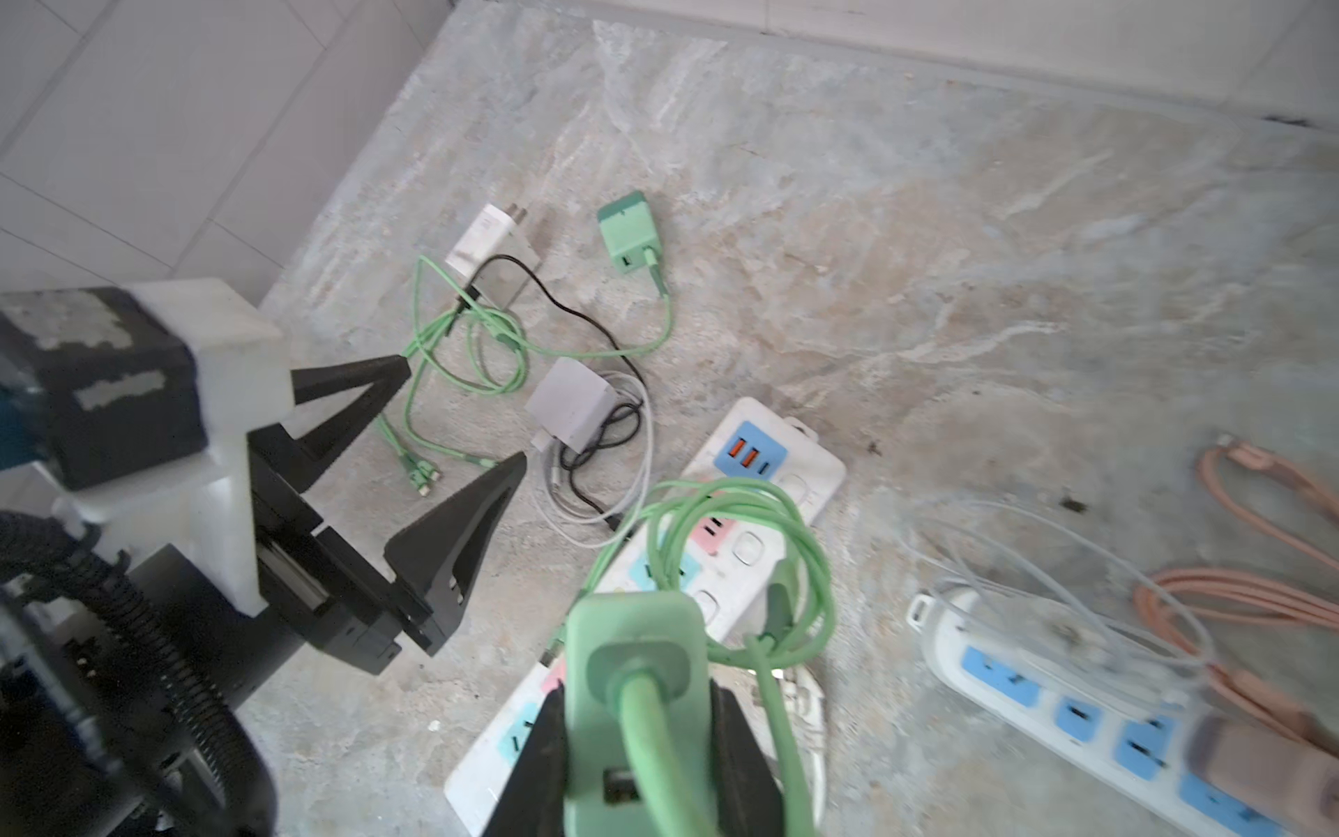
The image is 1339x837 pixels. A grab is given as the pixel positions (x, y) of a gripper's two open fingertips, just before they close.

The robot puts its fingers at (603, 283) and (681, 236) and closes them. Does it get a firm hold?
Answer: Yes

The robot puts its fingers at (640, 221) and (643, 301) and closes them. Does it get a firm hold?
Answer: No

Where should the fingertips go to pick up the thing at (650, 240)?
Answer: [[602, 272], [673, 227]]

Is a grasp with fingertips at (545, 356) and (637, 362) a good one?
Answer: No

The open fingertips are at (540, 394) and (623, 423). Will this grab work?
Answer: Yes

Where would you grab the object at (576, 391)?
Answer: [[542, 469], [616, 374]]

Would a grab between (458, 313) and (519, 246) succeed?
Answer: No

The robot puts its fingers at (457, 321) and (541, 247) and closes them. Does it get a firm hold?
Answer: Yes

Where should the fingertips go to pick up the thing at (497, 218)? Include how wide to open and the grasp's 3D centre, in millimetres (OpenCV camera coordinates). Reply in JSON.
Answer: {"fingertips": [[460, 323], [539, 243]], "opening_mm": 90, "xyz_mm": [-121, -130, 388]}

